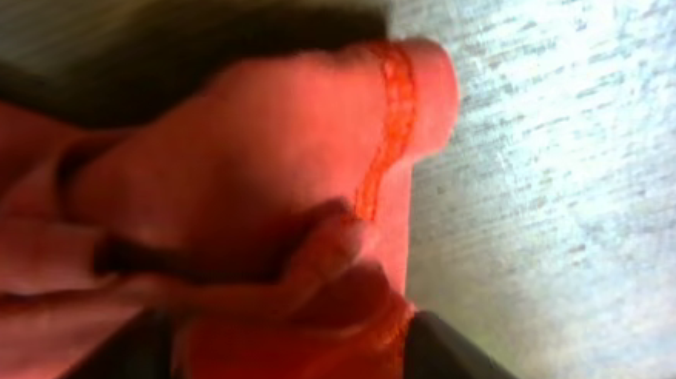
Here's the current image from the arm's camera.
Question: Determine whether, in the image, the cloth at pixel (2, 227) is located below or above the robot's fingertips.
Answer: above

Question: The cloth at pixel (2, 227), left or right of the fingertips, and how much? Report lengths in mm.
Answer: 46 to the left

